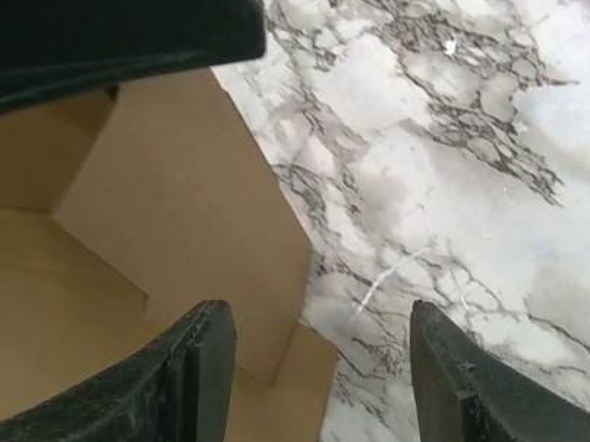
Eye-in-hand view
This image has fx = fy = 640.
How far is the spot at pixel (314, 438) located from the spot at pixel (198, 21) (m)? Around 0.147 meters
closest to cam between the spot at pixel (6, 373) and the spot at pixel (198, 21)? The spot at pixel (198, 21)
Between the spot at pixel (125, 239) and the spot at pixel (302, 287), how far is it (m)? Around 0.105 meters
Estimate depth: the spot at pixel (349, 142). Use m. Around 0.275 meters
From the camera, how far is the spot at pixel (43, 5) (m)? Around 0.122 meters
From the spot at pixel (349, 142), how far is the spot at pixel (6, 373) (m)? Around 0.172 meters
